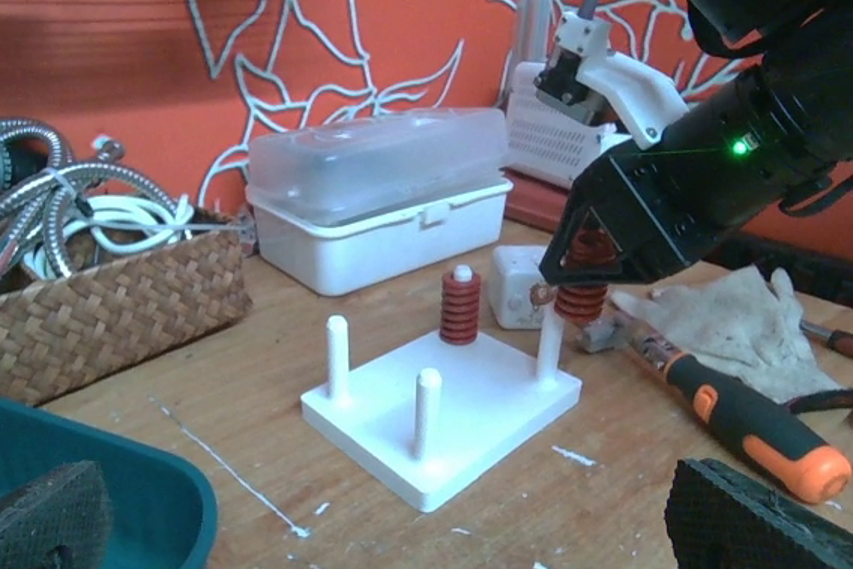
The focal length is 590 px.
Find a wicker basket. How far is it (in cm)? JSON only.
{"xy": [30, 344], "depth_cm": 37.7}
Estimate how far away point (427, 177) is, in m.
0.58
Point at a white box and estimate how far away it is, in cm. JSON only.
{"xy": [337, 260], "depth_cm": 53.4}
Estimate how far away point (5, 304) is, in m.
0.36
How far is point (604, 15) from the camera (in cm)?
75.4
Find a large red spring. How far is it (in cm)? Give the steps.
Pixel: (460, 284)
Endpoints: (460, 266), (460, 344)
Span in pixels = 344 − 266 = 78 px
Physical span ≈ 6.1 cm
Depth = focal length × physical span ÷ span in pixels = 590 × 6.1 ÷ 78 = 46.1 cm
